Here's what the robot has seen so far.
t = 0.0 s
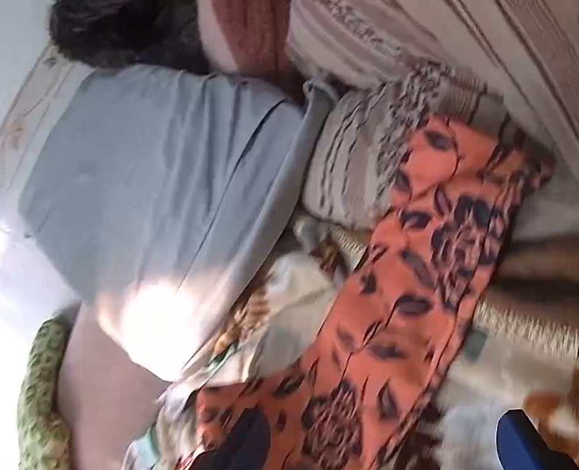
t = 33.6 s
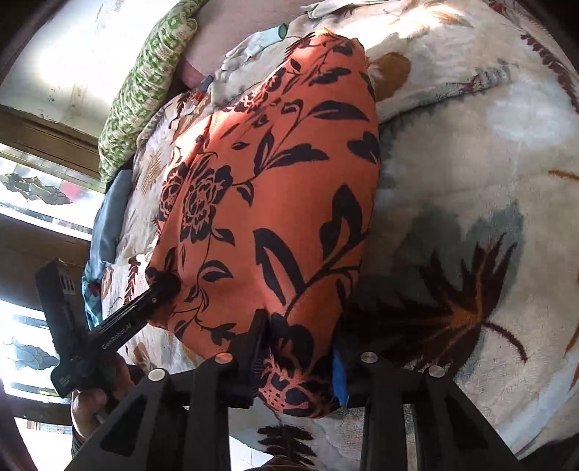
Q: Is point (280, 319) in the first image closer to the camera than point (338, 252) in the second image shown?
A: nope
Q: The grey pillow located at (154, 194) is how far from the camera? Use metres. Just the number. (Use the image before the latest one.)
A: 0.450
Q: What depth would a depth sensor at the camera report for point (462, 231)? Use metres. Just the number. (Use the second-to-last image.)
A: 0.195
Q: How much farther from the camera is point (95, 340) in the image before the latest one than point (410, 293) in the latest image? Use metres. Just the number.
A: 0.479
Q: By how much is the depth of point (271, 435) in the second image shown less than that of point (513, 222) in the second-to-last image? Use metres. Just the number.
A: 0.062
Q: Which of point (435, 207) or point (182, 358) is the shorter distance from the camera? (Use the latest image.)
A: point (435, 207)
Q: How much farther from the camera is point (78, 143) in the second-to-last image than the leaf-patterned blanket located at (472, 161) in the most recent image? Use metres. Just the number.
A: 0.457
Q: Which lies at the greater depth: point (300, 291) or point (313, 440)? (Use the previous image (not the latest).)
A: point (300, 291)
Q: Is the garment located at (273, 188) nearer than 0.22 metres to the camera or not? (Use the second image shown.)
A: yep
